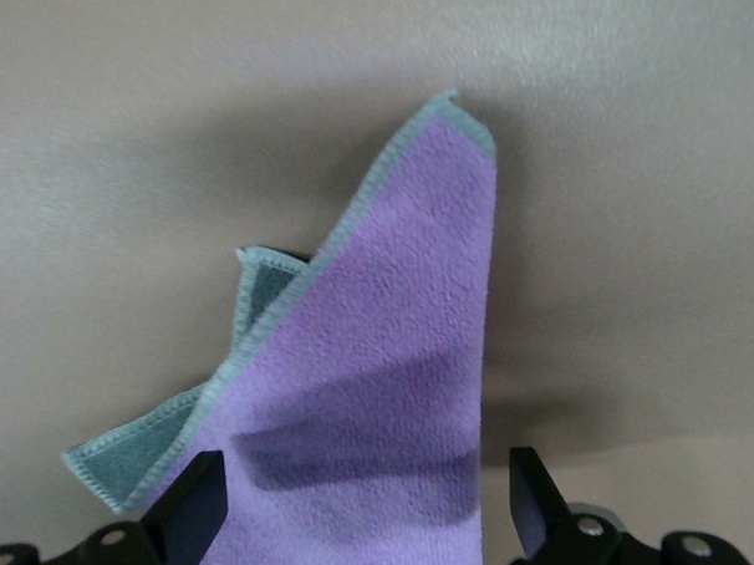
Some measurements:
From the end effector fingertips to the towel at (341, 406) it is 0.029 meters.
